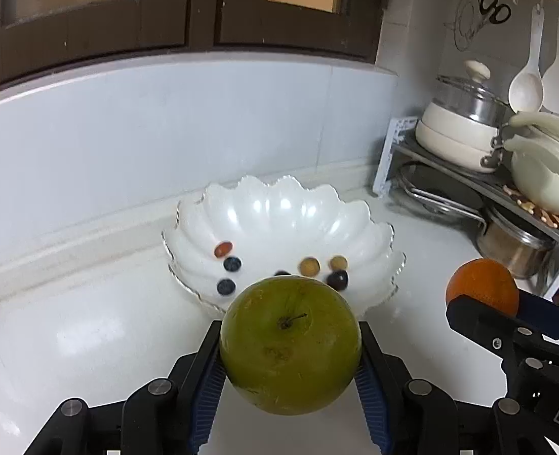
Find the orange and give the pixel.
(x=483, y=285)
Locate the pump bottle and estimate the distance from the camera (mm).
This image doesn't seem to have a pump bottle in it.
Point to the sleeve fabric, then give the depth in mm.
No sleeve fabric in view, so I can't say.
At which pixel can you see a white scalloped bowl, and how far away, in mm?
(x=288, y=214), 473 mm
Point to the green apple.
(x=290, y=343)
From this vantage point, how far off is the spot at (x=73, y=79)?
Close to 264 mm.
